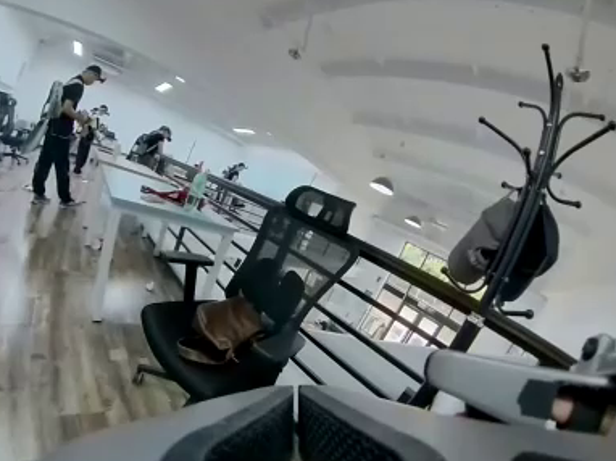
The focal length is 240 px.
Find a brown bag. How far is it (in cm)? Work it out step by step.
Position in the image: (229, 324)
Endpoints: (196, 308), (235, 350)
Apparent span = sqrt((235 - 196)^2 + (350 - 308)^2) = 57 px
Real span: about 20.9 cm
Distance from the camera = focal length * real span / apparent span = 240 * 20.9 / 57 = 88.0 cm
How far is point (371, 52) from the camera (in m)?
2.75
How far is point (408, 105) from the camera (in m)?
3.48
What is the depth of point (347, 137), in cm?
514.4
